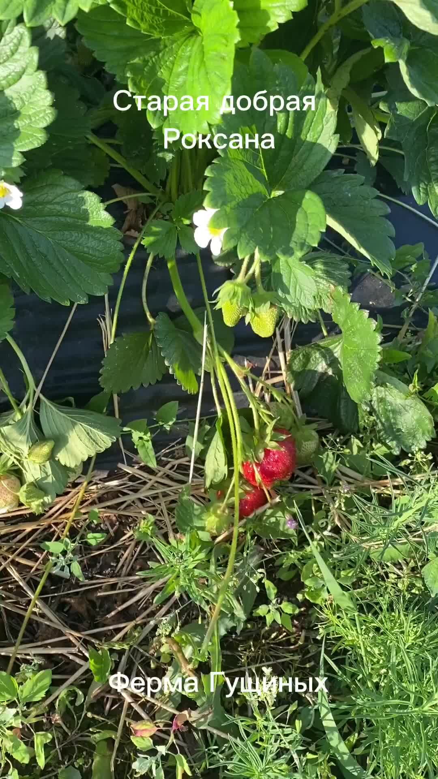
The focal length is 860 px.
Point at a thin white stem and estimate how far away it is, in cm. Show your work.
Location: (199, 401)
Edge pixels: (190, 484), (206, 311)
Size in pixels = √((206 - 190)² + (484 - 311)²) = 174 px
Actual size ≈ 11.4 cm
Depth = focal length · actual size / size in pixels = 860 · 11.4 / 174 = 56.3 cm
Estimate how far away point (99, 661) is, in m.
0.540
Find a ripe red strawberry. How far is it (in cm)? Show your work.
Location: (273, 463)
Edge pixels: (249, 483), (295, 442)
Size in pixels = √((295 - 249)² + (483 - 442)²) = 62 px
Actual size ≈ 3.8 cm
Depth = focal length · actual size / size in pixels = 860 · 3.8 / 62 = 52.7 cm
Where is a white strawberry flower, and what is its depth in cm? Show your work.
Location: (208, 231)
Edge pixels: (200, 209), (217, 255)
Size in pixels = √((217 - 200)² + (255 - 209)²) = 49 px
Actual size ≈ 2.8 cm
Depth = focal length · actual size / size in pixels = 860 · 2.8 / 49 = 49.1 cm
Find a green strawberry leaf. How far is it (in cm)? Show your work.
Location: (275, 171)
Edge pixels: (261, 255), (284, 65)
Size in pixels = √((284 - 261)² + (255 - 65)²) = 191 px
Actual size ≈ 10.2 cm
Depth = focal length · actual size / size in pixels = 860 · 10.2 / 191 = 45.9 cm
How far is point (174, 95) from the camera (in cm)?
45.0
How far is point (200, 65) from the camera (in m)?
0.440
